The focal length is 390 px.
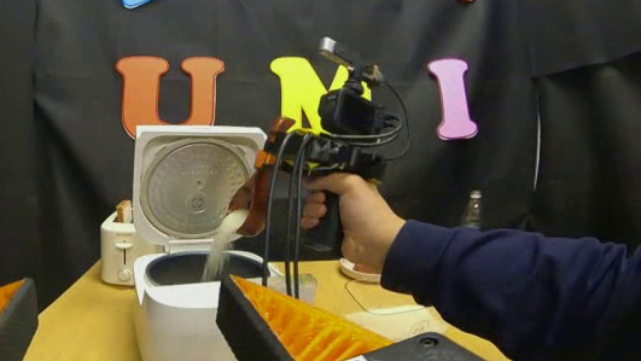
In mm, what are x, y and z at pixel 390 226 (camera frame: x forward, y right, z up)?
(416, 79, -56)

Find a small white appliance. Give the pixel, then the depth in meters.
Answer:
(118, 250), 0.712 meters

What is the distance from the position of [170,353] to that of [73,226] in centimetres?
78.7

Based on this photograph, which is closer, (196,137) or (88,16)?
(196,137)

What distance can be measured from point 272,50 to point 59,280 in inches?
41.92

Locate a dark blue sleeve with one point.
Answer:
(514, 285)

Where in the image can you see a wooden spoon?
[245,213]

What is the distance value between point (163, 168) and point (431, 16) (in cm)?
114.8

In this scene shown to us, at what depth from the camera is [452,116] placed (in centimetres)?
129.5

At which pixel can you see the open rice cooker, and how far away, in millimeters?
(188, 321), 397 millimeters

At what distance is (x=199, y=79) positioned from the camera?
3.449ft

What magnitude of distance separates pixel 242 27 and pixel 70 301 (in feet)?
3.200

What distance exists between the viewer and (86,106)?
3.023 ft

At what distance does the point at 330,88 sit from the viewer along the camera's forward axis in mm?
1197

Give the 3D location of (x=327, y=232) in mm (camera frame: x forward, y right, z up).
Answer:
(430, 11, -64)

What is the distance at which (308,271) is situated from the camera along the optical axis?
1008 mm

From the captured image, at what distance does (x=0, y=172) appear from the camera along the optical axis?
2.405ft

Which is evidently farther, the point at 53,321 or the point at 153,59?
the point at 153,59

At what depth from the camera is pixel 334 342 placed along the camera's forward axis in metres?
0.113

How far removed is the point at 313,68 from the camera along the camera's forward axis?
1.172 metres

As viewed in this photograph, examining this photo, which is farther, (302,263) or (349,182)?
(302,263)
